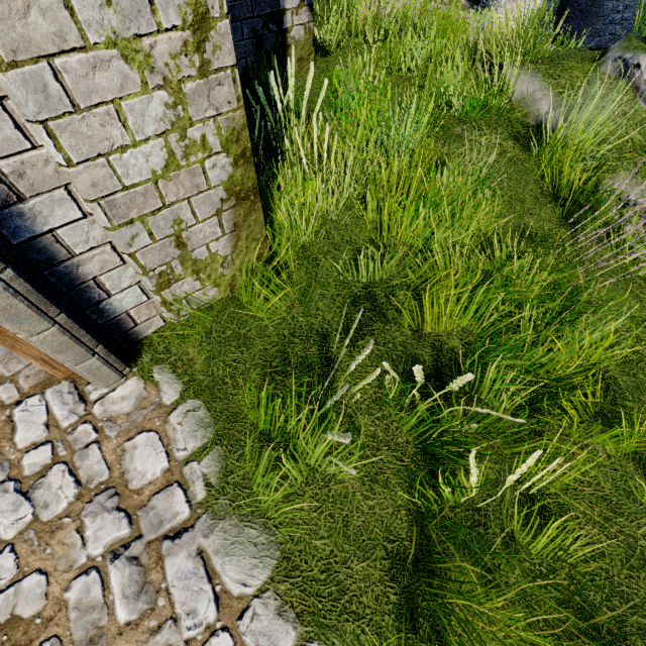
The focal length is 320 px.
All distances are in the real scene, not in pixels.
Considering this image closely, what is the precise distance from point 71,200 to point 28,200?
0.53 ft

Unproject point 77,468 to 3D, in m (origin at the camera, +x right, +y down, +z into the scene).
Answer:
(-1.56, 0.93, 2.05)

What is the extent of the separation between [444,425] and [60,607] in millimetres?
2405

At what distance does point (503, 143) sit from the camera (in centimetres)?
408

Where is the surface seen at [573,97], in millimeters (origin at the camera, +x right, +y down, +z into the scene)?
(3112, -2799, 4008)

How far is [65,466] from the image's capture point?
2.06 m

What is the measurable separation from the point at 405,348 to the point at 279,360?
3.26 feet

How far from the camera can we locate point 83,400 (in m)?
2.28

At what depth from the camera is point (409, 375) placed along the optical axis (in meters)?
2.43

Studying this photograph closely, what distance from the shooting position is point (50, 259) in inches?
68.1

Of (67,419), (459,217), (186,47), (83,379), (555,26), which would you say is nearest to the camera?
(186,47)

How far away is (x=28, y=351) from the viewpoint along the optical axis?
206cm

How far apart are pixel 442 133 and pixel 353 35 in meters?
3.48

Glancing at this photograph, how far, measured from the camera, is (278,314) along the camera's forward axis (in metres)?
2.68

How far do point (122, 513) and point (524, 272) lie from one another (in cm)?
332

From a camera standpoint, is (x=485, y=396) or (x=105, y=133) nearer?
(x=105, y=133)

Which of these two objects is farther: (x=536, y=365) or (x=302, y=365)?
(x=536, y=365)

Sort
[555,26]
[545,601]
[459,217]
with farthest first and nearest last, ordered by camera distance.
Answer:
[555,26] → [459,217] → [545,601]

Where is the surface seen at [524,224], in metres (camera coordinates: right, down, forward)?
(2.09, -1.02, 3.35)

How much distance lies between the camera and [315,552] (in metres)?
1.86

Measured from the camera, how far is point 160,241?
201 centimetres

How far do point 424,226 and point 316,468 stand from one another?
2385 mm

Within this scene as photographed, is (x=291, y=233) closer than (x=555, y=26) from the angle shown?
Yes
